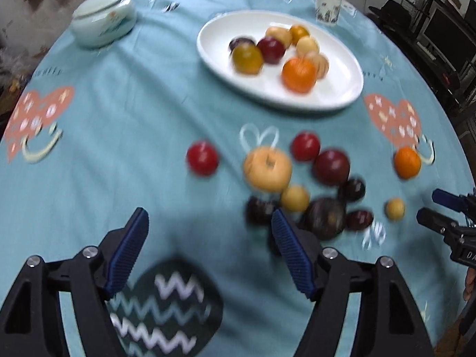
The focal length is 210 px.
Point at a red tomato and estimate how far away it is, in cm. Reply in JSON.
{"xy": [202, 157], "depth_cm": 18.8}
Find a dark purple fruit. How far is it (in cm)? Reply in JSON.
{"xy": [358, 219], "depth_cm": 15.6}
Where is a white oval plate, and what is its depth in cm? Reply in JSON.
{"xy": [341, 87], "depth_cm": 25.7}
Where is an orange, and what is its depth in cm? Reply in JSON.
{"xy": [298, 74], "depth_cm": 22.7}
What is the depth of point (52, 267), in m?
0.06
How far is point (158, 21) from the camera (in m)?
0.35
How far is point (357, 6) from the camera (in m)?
0.81
